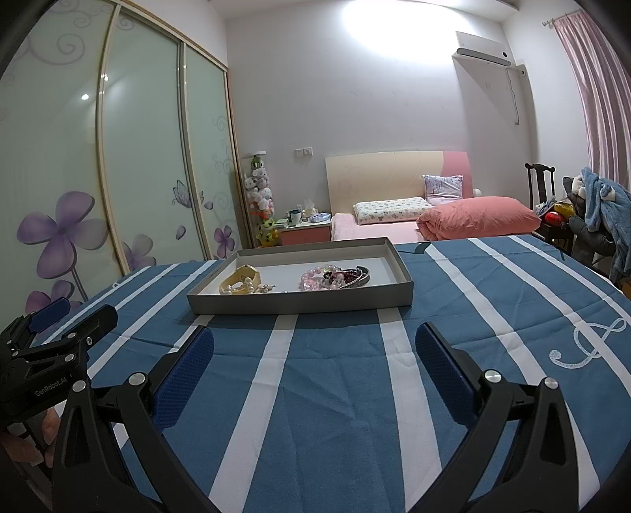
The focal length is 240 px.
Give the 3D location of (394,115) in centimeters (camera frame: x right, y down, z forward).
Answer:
(75.6, -135.4, 198.7)

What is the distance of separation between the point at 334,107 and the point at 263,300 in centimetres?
227.5

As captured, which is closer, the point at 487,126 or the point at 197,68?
the point at 197,68

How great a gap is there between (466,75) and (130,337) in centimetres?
316.3

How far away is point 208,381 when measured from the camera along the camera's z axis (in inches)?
8.24

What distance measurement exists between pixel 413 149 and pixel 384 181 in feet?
1.511

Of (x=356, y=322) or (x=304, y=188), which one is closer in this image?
(x=356, y=322)

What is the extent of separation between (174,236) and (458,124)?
2.709 metres

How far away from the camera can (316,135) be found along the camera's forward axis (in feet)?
7.007

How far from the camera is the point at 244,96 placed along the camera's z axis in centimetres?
203.5

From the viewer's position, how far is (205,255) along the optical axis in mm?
1673

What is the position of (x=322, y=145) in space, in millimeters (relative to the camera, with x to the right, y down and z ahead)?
(63, -1060, 2161)

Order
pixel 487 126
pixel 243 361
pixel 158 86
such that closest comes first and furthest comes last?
pixel 243 361
pixel 158 86
pixel 487 126

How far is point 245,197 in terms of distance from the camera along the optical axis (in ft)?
7.847

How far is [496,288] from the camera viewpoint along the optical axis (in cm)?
28.6

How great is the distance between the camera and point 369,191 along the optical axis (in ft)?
7.197

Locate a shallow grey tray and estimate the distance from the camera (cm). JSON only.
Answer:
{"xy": [300, 304], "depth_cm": 30.9}

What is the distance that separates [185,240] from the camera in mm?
1453
